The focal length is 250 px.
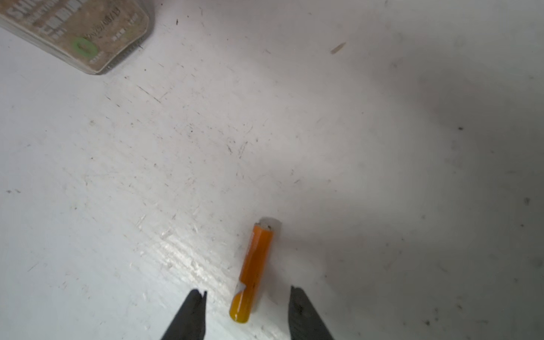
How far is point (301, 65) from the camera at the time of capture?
13.2cm

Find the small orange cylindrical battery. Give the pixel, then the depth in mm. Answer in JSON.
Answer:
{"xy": [252, 267], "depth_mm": 122}

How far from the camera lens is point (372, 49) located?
0.431ft

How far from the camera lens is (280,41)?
0.437 feet

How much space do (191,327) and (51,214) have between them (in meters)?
0.123

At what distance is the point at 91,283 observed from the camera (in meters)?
0.133

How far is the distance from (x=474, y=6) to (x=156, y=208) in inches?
7.36

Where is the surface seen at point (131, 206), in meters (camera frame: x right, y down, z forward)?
(-0.078, 0.019, 0.133)

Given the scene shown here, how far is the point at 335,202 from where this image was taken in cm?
12.9

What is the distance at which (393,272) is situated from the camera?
12.7 cm

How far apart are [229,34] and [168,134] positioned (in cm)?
6.2

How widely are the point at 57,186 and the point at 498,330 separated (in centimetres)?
23.1

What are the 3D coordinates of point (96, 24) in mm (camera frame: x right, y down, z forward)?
(-85, -66, 110)

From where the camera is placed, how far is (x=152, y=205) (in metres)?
0.133

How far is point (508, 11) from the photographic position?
12.9 centimetres
